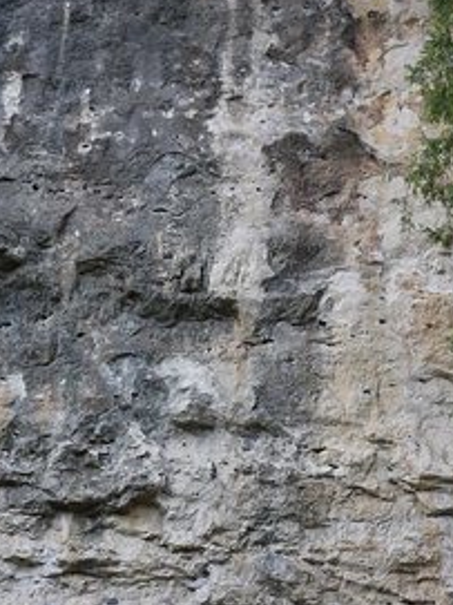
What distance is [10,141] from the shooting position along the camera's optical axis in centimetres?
1190

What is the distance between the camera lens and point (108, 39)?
12.1 metres

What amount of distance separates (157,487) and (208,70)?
3.05m

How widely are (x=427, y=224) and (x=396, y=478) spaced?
1696mm

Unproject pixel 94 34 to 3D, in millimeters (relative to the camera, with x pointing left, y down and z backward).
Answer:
(962, -1957, -12149)

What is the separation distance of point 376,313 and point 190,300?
3.98 ft

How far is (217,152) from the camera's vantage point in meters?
11.4

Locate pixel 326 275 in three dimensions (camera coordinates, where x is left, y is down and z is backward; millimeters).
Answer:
(-648, -173, -10840)

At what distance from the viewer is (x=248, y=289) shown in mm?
10849

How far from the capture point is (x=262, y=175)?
36.8 feet

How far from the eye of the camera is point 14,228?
1139 centimetres

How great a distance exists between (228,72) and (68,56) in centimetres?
129

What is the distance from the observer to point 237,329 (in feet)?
35.5

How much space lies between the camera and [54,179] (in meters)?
11.6

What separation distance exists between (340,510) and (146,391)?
150cm

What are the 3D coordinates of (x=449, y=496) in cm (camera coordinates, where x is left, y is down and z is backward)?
(-134, 117, -1013)

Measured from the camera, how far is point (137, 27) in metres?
12.0

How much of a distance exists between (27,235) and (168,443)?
184cm
